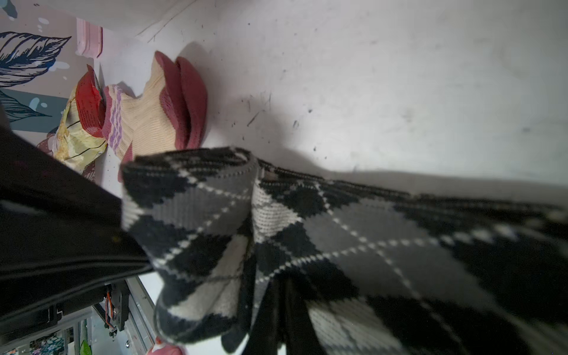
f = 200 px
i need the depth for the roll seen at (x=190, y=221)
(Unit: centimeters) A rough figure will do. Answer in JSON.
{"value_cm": 7}
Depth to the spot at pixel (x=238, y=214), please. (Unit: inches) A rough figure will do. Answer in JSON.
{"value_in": 3}
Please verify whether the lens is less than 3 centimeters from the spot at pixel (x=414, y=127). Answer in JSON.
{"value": false}
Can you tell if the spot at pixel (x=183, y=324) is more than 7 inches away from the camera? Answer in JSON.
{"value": false}
